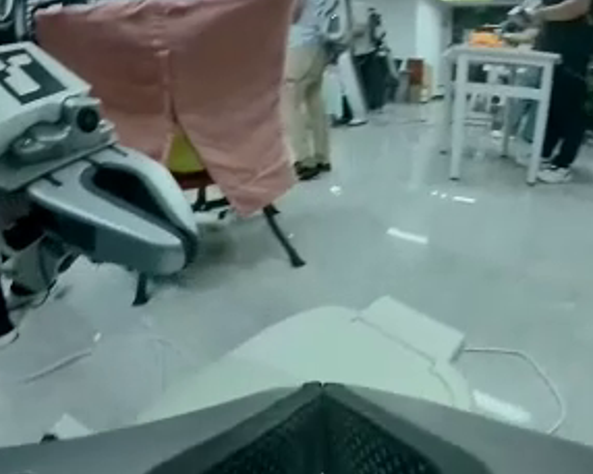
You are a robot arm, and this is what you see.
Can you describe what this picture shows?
A room with a shiny pale floor, where a pink cloth hangs beside a grey and white robotic gripper, with people and a white table in the background.
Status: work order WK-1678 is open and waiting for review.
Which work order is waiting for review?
WK-1678
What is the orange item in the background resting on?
A white table
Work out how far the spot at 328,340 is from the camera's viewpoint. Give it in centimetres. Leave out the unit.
29.1
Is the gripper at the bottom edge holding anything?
No, it doesn't appear to be holding anything.
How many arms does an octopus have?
Eight
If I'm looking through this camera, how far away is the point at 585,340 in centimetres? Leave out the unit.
63.9
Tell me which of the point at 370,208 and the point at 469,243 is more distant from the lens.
point at 370,208
